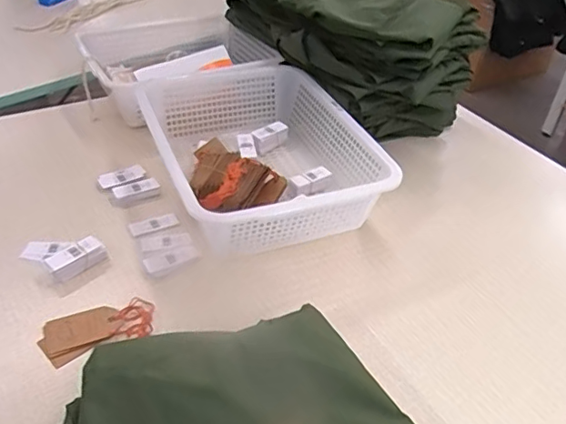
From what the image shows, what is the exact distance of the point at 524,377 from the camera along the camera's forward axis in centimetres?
74.8

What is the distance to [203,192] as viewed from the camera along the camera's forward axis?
3.036ft

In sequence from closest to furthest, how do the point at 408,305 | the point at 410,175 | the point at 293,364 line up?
the point at 293,364
the point at 408,305
the point at 410,175

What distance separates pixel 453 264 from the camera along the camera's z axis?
0.931 m

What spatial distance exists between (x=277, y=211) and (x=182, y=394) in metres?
0.307

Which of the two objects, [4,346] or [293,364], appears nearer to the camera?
[293,364]

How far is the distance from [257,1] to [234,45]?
9.97 inches

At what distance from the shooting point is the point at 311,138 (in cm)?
111.3

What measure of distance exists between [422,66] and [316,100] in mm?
225

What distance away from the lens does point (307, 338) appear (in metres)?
0.680

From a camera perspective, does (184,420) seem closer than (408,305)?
Yes

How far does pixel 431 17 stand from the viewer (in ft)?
3.230

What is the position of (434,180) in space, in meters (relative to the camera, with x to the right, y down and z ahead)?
(0.337, -0.070, 1.179)

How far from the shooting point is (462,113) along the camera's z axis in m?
1.365

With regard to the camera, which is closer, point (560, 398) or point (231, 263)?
point (560, 398)

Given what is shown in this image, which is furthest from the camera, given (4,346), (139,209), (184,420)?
(139,209)

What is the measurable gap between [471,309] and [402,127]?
0.482m

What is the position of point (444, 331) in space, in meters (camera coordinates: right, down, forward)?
(0.244, 0.181, 0.802)

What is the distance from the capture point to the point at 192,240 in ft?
2.982

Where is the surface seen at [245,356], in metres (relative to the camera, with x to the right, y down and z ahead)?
(-0.046, 0.175, 0.643)

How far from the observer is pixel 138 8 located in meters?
1.559

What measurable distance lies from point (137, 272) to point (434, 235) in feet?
1.778

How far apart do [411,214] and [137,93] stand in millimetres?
574
